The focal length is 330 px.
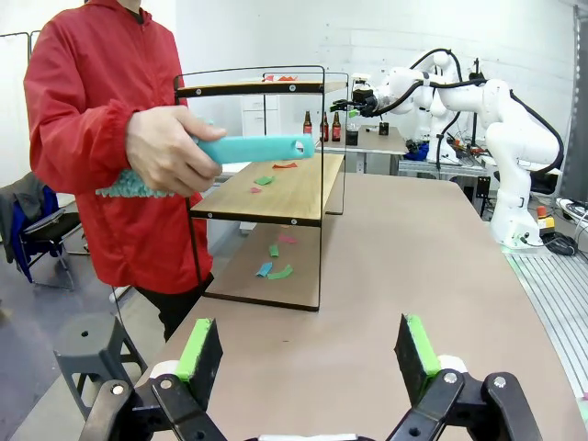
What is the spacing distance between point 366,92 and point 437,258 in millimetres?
716

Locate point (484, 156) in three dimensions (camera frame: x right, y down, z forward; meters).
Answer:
(1.308, -0.494, 2.066)

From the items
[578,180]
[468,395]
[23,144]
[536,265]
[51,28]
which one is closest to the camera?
[468,395]

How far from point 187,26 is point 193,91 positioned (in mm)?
2095

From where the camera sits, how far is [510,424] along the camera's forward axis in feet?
0.22

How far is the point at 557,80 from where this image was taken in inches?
111.14

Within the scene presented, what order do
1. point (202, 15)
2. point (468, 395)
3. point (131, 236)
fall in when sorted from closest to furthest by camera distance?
point (468, 395) → point (131, 236) → point (202, 15)

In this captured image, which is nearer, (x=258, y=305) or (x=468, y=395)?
(x=468, y=395)

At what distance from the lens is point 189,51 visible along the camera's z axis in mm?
2060

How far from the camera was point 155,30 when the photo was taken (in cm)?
59.9

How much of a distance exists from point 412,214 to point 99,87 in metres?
0.80

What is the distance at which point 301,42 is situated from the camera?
3.23m

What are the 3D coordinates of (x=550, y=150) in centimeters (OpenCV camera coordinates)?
(76.8, -23.3, 79.1)

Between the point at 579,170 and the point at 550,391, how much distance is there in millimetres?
4060

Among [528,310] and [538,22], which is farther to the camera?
[538,22]

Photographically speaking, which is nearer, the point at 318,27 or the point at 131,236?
the point at 131,236

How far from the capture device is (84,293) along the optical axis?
190.4 cm

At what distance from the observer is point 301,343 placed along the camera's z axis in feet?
1.50

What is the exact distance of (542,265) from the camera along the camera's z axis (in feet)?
2.81

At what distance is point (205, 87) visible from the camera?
0.41m

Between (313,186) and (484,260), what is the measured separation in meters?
0.41

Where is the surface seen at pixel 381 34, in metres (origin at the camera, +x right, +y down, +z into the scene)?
(0.878, -2.037, 3.056)

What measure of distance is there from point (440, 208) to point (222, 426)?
0.82m
